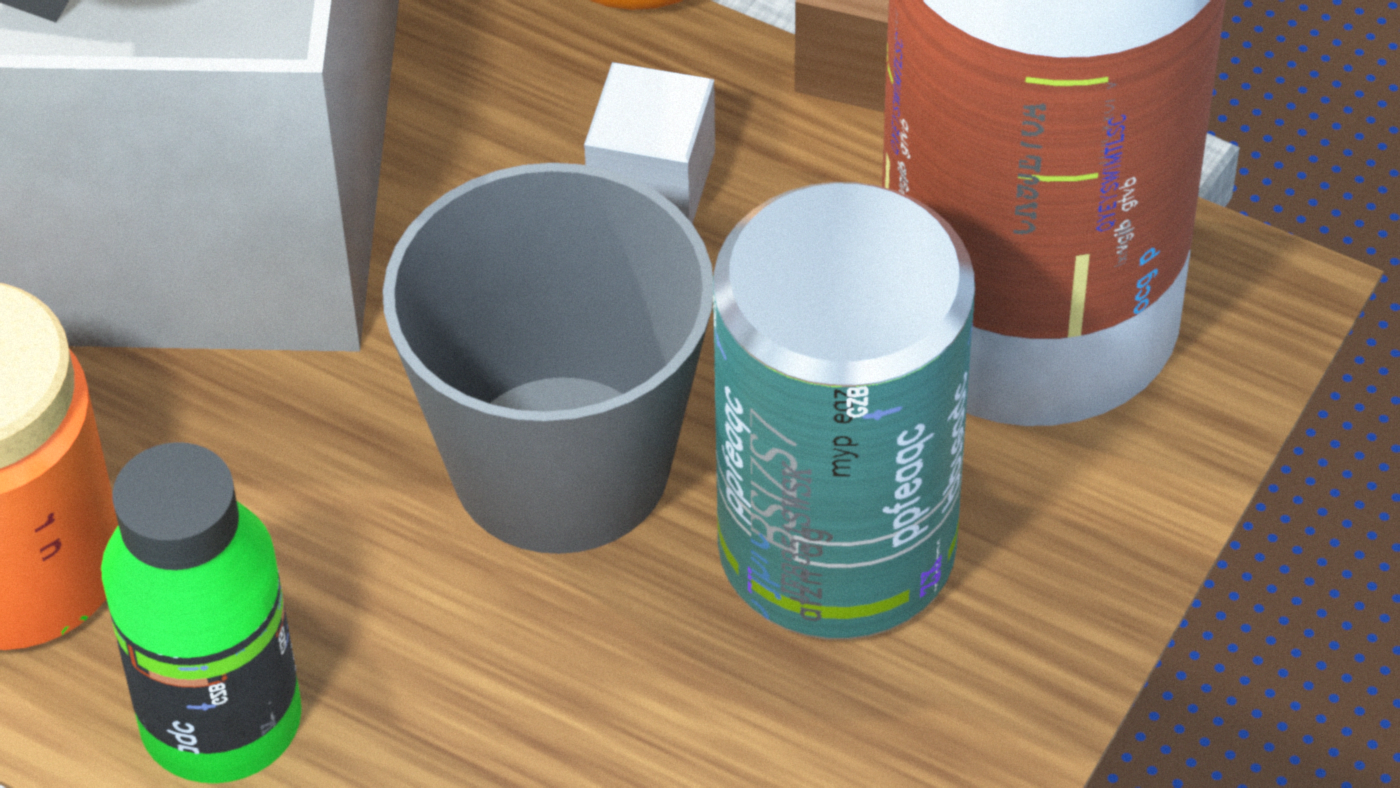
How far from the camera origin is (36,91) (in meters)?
1.019

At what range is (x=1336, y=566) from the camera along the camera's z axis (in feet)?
6.944

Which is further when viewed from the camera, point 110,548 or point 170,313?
point 170,313

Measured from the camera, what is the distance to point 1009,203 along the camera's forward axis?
1.010m

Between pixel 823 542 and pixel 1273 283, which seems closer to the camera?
pixel 823 542

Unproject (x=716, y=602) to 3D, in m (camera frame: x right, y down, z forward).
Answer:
(0.005, 0.057, 1.050)

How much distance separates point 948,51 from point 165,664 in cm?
25.4

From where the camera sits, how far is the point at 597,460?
1.015 metres

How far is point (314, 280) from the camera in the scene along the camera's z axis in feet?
3.541

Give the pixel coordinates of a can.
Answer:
(840, 407)

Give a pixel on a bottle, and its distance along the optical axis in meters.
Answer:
(199, 618), 0.959 meters

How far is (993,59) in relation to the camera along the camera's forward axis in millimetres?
969

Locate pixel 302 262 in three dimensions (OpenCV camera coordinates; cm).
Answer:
(-11.2, -3.7, 107.3)

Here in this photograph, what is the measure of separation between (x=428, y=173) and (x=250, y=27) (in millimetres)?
81

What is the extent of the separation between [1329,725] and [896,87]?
110.7 cm

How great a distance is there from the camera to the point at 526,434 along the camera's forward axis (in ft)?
3.272

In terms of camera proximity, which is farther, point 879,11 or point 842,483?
point 879,11

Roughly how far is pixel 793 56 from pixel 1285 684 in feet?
3.211

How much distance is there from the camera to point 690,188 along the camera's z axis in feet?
3.661
